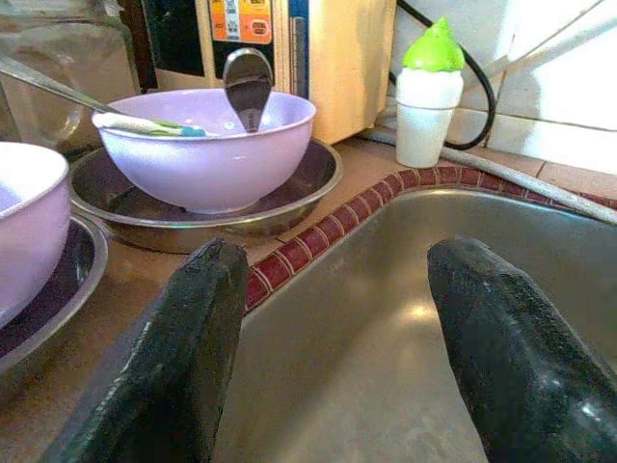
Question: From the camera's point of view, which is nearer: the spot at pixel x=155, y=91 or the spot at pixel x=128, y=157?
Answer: The spot at pixel x=128, y=157.

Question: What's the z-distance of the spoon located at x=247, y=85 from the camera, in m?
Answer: 0.246m.

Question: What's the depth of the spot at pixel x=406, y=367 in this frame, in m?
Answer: 0.348m.

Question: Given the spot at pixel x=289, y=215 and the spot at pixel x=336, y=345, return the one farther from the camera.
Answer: The spot at pixel x=336, y=345.

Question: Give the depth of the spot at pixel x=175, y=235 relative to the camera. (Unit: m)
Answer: 0.205m.

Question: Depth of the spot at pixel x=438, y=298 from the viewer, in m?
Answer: 0.096m.

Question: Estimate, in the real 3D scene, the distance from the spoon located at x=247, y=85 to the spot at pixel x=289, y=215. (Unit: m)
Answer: 0.091m.

